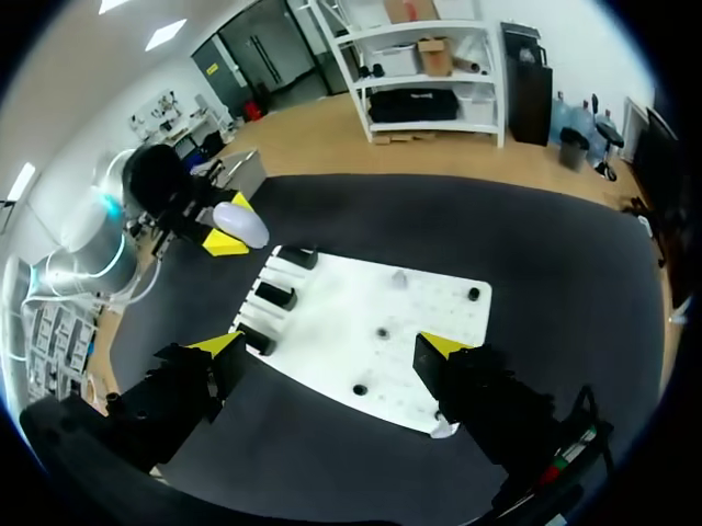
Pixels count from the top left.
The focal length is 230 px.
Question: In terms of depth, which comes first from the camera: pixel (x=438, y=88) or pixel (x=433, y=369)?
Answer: Pixel (x=433, y=369).

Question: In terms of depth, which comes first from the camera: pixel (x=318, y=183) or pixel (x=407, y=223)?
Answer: Pixel (x=407, y=223).

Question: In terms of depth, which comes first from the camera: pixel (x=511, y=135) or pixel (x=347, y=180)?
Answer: Pixel (x=347, y=180).

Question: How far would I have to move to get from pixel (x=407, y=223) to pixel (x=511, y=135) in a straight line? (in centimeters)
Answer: Approx. 202.6 cm.

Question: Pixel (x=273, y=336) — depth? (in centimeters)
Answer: Approx. 26.2 cm.

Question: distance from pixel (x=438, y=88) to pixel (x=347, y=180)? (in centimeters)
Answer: Approx. 192.2 cm.

